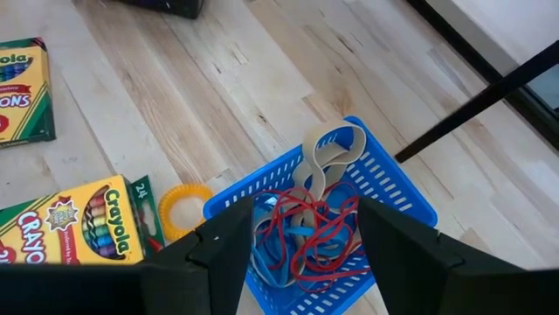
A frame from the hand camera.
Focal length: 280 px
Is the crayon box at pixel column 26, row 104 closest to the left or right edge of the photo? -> Left
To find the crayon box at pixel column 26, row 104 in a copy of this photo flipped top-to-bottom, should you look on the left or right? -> Left
